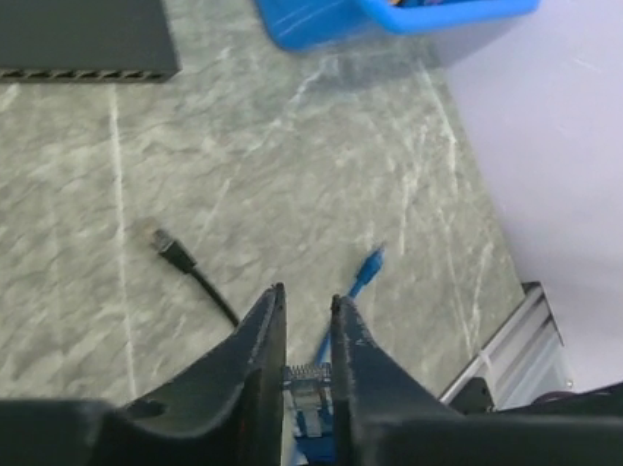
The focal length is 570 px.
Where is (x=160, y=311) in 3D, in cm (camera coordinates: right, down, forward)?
(-9.6, 5.0, 36.9)

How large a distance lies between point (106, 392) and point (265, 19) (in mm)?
309

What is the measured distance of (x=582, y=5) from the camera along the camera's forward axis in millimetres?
563

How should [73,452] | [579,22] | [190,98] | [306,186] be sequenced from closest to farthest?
1. [73,452]
2. [190,98]
3. [306,186]
4. [579,22]

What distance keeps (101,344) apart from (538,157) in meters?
0.516

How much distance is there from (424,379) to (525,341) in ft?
0.647

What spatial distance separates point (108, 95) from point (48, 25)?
5.6cm

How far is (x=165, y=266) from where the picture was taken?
0.377 metres

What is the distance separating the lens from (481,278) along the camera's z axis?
630 mm

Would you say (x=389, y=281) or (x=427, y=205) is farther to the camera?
(x=427, y=205)

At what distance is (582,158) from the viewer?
0.616 m

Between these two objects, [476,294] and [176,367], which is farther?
[476,294]

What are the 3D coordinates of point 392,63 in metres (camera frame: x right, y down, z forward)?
(0.084, -0.175, 0.587)

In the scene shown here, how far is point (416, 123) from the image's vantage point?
23.50 inches

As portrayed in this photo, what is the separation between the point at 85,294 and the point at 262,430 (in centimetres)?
28.9

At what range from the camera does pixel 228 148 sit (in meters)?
0.429

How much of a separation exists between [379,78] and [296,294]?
0.248 m

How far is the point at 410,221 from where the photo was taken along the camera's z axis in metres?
0.559

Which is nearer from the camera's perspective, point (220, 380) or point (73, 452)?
point (73, 452)

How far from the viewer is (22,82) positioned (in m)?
0.335

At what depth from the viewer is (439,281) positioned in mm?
574

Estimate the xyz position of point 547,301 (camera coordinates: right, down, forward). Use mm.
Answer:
(299, 87, 709)

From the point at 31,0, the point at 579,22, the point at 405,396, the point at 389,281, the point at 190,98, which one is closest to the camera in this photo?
the point at 405,396
